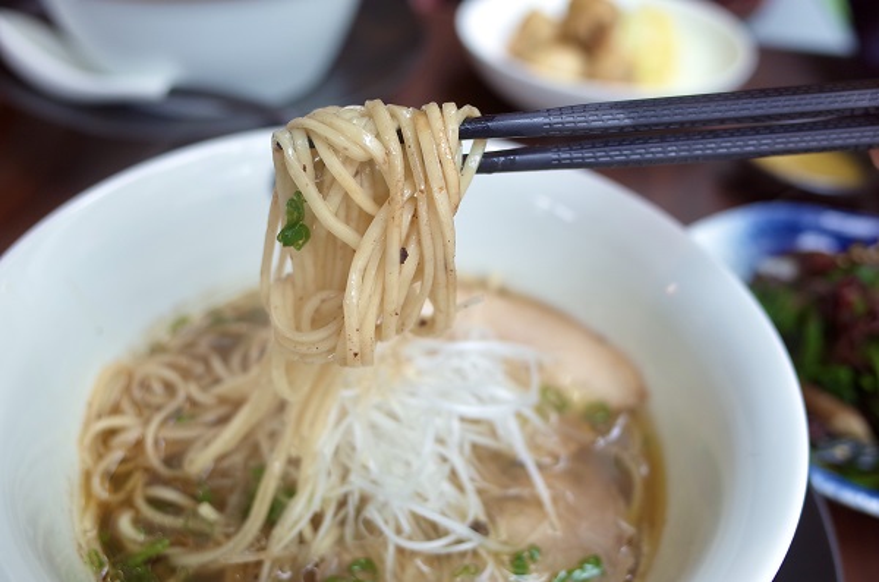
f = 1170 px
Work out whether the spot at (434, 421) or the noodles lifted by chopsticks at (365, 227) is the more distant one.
spot at (434, 421)
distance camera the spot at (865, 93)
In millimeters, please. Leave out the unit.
315
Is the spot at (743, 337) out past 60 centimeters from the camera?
no
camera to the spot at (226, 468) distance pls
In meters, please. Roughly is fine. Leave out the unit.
0.37
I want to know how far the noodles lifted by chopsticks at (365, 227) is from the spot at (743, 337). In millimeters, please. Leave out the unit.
118
